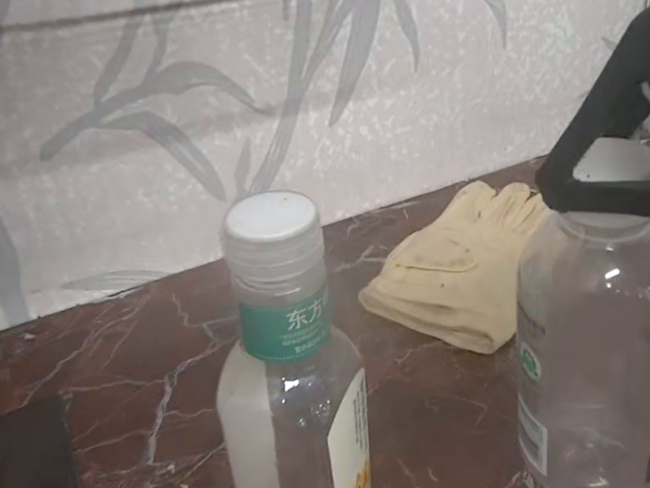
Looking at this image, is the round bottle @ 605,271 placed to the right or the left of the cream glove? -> right
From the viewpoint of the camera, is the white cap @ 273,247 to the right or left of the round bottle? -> left
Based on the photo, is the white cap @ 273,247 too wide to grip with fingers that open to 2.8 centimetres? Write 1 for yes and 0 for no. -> 1
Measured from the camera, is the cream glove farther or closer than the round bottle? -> farther
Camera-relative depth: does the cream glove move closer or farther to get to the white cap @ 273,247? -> closer
